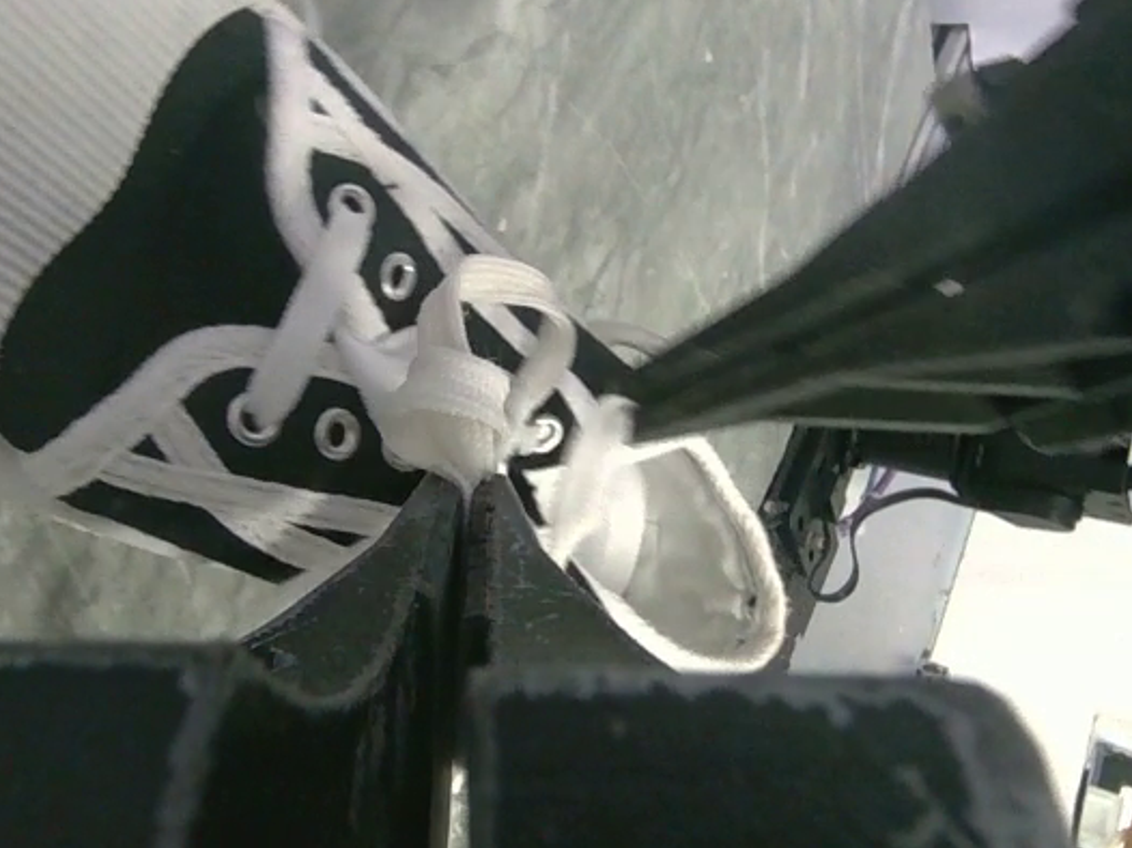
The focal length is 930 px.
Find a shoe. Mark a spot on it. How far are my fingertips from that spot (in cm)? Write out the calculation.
Where the fingertips would meet: pixel (471, 489), depth ≈ 14.9 cm
Shoe: pixel (20, 196), depth ≈ 11.8 cm
Ahead = object depth − fingertip depth = 11.8 − 14.9 = -3.1 cm
Right of the fingertips ≈ -5.6 cm
Down from the fingertips ≈ -4.1 cm
Straight-line distance = √(ahead² + right² + down²) = √((-3.1)² + (-5.6)² + (-4.1)²) = 7.6 cm
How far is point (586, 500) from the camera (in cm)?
18.3
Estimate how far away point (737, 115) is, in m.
0.371
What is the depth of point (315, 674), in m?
0.073
